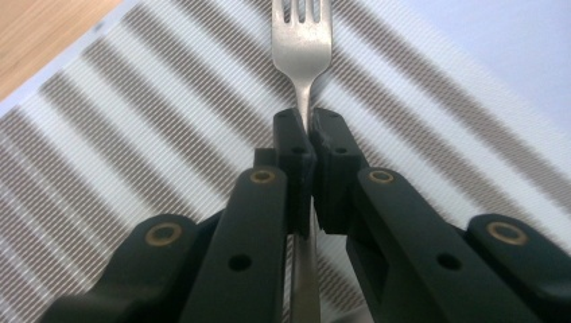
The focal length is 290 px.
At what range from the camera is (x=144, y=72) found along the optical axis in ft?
0.405

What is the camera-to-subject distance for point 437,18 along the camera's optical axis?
0.130 metres

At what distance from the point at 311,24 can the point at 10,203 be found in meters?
0.137

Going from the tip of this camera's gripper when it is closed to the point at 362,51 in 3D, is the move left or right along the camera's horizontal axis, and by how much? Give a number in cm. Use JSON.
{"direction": "right", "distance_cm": 2.9}

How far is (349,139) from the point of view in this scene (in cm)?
8.9

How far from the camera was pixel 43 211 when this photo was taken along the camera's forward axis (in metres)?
0.114

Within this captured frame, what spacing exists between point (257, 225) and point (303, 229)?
35mm

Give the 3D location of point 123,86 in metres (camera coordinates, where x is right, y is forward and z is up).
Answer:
(-0.068, 0.122, 0.032)

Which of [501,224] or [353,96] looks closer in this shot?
[501,224]

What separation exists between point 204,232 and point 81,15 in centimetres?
12.5

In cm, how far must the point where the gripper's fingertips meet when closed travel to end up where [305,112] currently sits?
1.5

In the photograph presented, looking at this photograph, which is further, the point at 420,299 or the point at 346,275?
the point at 346,275

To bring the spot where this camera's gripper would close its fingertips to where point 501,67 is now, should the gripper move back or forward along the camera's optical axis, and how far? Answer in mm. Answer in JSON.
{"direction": "forward", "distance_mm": 19}

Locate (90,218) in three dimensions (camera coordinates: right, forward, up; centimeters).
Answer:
(-7.6, 11.3, -2.2)

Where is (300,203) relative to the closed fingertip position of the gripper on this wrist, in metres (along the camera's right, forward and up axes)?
(0.000, -0.019, -0.017)

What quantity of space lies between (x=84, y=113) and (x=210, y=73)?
5.5cm

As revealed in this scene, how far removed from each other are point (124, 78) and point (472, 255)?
0.134m

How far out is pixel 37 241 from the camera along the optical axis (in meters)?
0.112

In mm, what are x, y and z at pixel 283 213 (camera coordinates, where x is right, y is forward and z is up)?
(0, 65, -12)

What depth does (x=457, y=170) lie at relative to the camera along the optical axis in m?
0.118

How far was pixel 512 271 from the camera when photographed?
5.2 centimetres

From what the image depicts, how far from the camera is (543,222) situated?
0.379 feet

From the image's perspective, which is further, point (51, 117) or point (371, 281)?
point (51, 117)

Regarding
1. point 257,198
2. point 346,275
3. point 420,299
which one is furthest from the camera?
point 346,275

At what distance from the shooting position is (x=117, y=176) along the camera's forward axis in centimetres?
11.6

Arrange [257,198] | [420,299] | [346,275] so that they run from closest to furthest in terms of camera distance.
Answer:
1. [420,299]
2. [257,198]
3. [346,275]

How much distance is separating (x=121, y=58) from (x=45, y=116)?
3.9 cm
